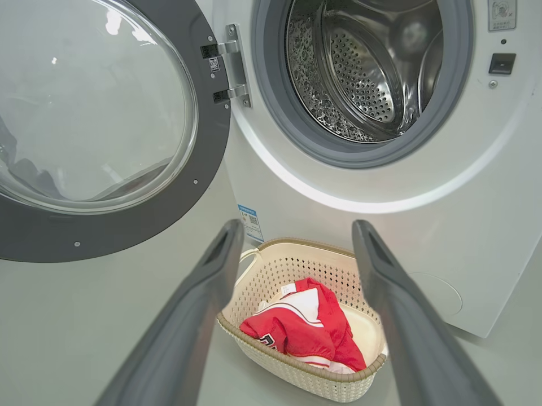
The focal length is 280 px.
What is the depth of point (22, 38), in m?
0.280
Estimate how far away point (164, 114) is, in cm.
41.2
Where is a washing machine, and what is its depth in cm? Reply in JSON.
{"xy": [396, 111], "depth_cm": 73.0}
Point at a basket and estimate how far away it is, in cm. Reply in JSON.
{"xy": [290, 260], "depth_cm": 58.1}
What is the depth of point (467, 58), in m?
0.296
